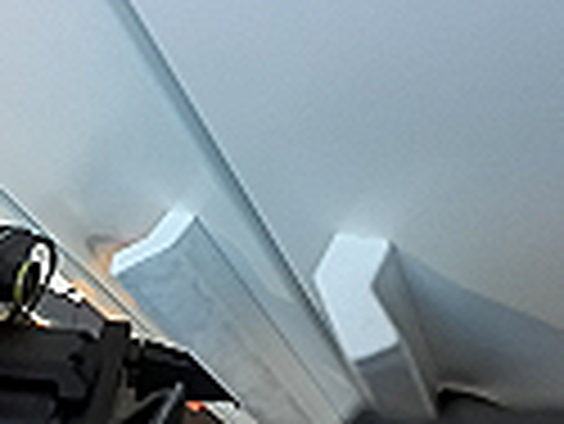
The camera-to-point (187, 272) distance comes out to 13.3 cm.
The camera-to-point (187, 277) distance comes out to 13.4 cm.
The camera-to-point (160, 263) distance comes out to 12.7 cm.
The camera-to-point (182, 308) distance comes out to 13.8 cm.
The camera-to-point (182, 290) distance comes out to 13.5 cm.
